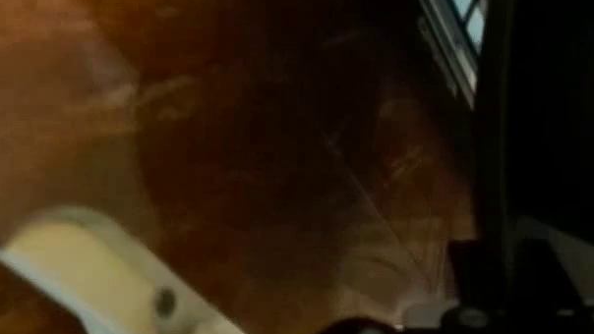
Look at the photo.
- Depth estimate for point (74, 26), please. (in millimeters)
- Roughly 180 mm.
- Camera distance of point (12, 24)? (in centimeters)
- Around 16.7 cm.
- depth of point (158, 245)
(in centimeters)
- I'd estimate 19.5 cm.
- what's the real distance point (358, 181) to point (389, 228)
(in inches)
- Around 1.2 in, point to point.
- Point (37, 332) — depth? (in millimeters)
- Around 169 mm.
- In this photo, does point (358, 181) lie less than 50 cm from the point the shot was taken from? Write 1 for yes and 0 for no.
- 1
